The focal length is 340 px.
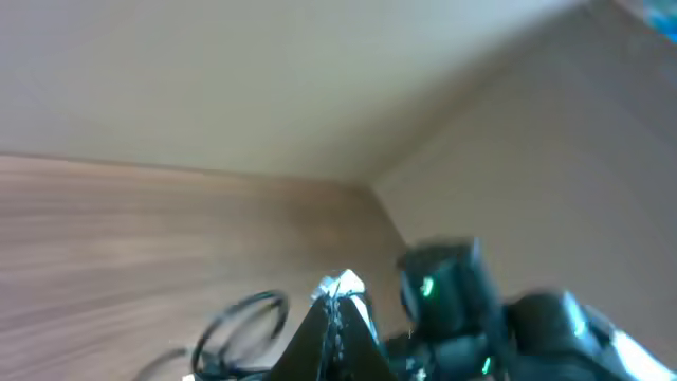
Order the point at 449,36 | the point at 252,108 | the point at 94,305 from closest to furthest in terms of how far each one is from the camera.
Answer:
1. the point at 94,305
2. the point at 252,108
3. the point at 449,36

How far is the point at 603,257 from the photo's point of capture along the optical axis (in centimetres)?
77.8

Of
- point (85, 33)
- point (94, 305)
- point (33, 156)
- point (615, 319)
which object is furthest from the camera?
point (615, 319)

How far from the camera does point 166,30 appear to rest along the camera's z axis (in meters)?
0.413

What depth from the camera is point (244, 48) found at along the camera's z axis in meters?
0.485

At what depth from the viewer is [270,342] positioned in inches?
21.37

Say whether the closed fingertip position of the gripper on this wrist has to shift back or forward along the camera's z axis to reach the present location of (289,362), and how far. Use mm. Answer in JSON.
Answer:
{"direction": "back", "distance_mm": 36}

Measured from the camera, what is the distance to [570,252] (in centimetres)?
81.5

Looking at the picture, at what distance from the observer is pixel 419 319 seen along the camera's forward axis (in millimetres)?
288

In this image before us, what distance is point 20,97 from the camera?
0.398m

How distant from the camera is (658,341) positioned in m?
0.723

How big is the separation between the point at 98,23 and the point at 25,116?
0.528 ft

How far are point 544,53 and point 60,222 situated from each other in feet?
3.449

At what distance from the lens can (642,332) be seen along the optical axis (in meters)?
0.736

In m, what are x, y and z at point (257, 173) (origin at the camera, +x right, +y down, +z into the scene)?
(-0.183, -0.041, 0.769)

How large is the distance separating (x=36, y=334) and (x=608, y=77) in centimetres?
111.3

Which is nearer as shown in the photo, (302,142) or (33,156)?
(33,156)

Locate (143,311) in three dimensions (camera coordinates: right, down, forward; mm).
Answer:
(-255, 156, 443)

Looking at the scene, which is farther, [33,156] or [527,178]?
[527,178]

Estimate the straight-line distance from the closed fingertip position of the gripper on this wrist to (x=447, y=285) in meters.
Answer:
0.202

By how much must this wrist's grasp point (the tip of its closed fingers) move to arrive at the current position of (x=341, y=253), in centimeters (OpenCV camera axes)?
(0.5, 11.2, 71.6)

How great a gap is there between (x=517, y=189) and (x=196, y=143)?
776mm

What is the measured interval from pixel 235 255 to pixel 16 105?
35.3 cm

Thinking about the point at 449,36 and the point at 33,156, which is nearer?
the point at 33,156

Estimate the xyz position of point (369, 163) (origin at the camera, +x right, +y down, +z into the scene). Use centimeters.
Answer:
(8.8, -8.1, 100.0)

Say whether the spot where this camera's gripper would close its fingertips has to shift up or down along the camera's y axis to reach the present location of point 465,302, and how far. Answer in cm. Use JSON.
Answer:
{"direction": "down", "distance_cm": 5.5}

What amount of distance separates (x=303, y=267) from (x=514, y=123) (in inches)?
26.15
